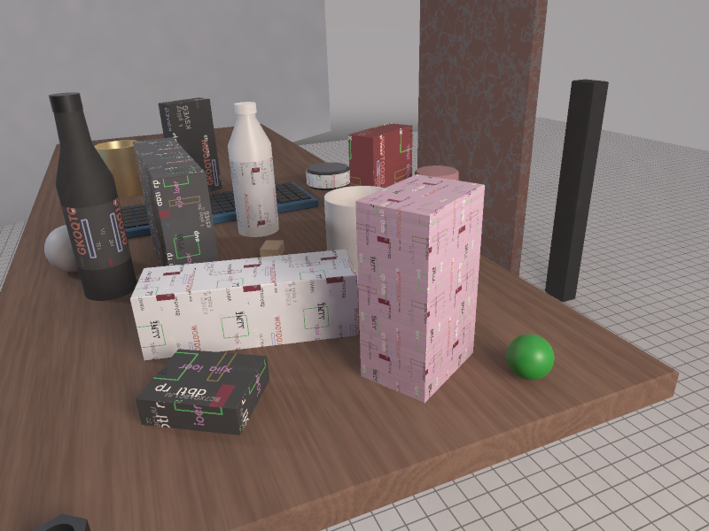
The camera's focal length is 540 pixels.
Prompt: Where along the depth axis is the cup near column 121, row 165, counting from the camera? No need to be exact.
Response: 998 mm

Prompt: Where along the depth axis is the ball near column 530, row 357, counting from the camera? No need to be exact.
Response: 455 mm

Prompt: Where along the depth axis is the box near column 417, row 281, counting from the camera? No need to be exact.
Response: 411 mm

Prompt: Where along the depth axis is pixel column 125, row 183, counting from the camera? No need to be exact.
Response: 1016 mm

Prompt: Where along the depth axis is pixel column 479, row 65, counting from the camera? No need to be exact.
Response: 1962 mm

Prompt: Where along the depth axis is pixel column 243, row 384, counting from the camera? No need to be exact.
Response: 439 mm

